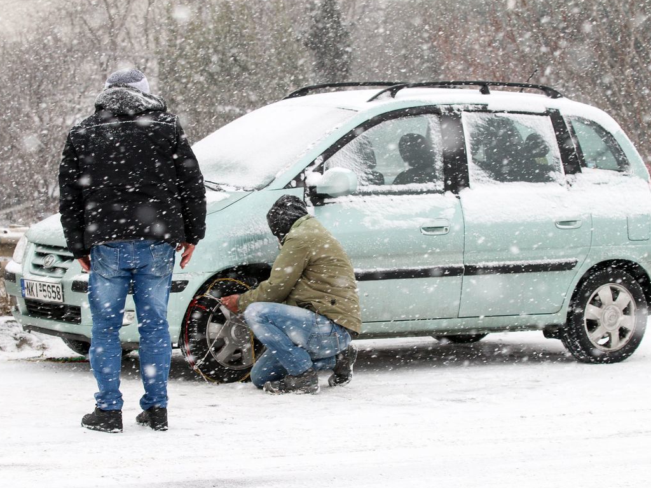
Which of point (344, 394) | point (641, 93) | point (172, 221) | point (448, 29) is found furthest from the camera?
point (448, 29)

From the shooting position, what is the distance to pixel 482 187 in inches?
566

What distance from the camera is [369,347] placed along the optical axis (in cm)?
1722

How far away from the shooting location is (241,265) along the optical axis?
13.4 metres

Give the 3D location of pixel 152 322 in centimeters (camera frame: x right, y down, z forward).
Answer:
(-81, 37, 1049)

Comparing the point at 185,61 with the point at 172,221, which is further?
the point at 185,61

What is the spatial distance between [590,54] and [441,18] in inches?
413

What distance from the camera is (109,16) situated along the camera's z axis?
49.3m

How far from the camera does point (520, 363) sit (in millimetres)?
15739

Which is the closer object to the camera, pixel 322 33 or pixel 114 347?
pixel 114 347

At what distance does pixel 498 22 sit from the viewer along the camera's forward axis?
1357 inches

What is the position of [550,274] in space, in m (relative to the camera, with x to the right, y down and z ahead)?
(1.47, 0.20, 14.70)

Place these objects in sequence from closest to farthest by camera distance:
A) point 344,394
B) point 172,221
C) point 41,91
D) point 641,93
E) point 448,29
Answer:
point 172,221 → point 344,394 → point 641,93 → point 448,29 → point 41,91

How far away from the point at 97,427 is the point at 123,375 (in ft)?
11.6

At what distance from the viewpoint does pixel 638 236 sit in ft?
50.3

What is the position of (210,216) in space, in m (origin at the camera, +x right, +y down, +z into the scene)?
(-0.66, -0.16, 12.99)

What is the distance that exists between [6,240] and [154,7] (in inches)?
1379

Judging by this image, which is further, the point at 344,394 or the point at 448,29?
the point at 448,29

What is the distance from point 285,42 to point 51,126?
5908 millimetres

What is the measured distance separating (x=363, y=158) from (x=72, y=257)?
6.64 ft

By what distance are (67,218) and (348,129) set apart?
12.2 ft

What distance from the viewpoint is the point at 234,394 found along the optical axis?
41.8ft

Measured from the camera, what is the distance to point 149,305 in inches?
411
